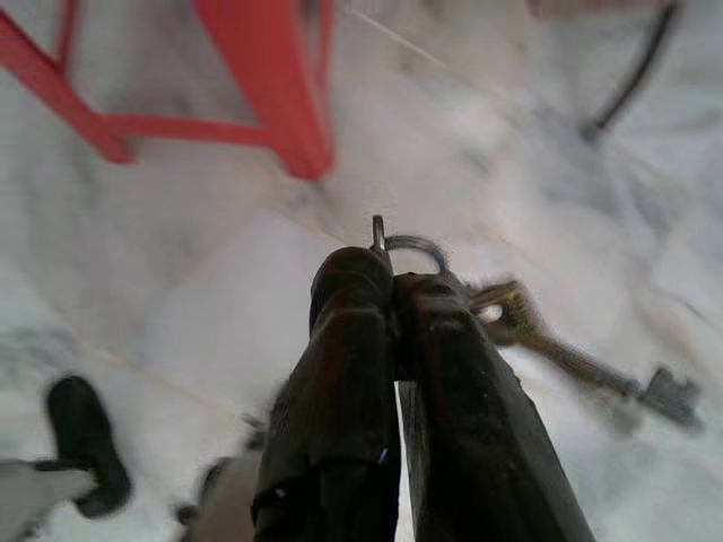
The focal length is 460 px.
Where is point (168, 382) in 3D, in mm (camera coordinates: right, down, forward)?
(-252, 168, 625)

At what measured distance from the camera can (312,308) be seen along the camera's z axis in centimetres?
8.6

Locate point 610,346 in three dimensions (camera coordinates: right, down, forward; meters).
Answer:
(0.370, 0.123, 0.643)

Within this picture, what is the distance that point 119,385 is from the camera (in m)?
0.626

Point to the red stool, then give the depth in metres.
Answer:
[272, 92], 0.431 metres

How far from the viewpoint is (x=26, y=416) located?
24.63 inches

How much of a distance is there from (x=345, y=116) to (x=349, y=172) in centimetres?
8.4

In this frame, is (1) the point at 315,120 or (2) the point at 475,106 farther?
(2) the point at 475,106

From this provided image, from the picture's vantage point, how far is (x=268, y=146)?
1.862 ft

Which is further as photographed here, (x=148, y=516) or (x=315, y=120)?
(x=148, y=516)

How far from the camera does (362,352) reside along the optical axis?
0.208ft

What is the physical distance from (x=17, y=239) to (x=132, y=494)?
0.388m

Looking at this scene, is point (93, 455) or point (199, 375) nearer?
point (93, 455)

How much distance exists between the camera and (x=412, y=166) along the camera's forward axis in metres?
0.667

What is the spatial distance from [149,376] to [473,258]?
48.3 centimetres

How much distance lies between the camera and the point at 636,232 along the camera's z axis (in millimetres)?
663

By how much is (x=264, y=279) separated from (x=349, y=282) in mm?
570

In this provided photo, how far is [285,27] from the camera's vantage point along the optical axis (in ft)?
1.164

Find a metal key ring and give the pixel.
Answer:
[419,245]
